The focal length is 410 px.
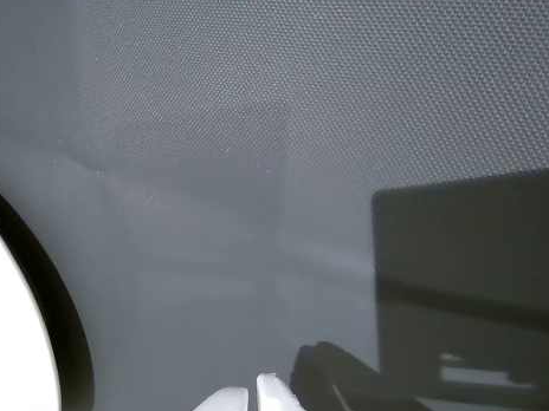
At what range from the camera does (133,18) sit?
124 mm

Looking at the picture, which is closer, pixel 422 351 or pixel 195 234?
pixel 422 351

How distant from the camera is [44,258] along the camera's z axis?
0.605ft

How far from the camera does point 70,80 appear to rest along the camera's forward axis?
14.3cm

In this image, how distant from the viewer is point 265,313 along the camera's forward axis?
0.420 feet

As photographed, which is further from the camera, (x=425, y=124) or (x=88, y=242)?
(x=88, y=242)

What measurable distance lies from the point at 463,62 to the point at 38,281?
0.199 m

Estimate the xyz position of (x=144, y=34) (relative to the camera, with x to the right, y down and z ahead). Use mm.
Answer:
(-39, -51, 123)

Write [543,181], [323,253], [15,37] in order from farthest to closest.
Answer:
[15,37] > [323,253] > [543,181]

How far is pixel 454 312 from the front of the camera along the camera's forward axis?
0.102m

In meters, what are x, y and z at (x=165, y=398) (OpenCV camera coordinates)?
(-0.046, 0.083, 0.165)

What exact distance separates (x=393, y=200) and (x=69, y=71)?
11.8 cm

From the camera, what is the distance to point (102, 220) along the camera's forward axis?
0.155 meters

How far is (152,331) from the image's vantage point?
0.520 feet

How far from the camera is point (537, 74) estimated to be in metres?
0.085

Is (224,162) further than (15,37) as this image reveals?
No

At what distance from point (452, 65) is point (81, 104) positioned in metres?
0.118

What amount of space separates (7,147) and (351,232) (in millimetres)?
159

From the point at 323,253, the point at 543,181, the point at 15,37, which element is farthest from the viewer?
the point at 15,37

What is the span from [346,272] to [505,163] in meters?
0.042

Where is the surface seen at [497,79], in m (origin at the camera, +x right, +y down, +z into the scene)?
(0.041, -0.023, 0.088)

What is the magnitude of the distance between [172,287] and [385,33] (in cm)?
10.2

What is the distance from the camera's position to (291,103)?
0.352ft
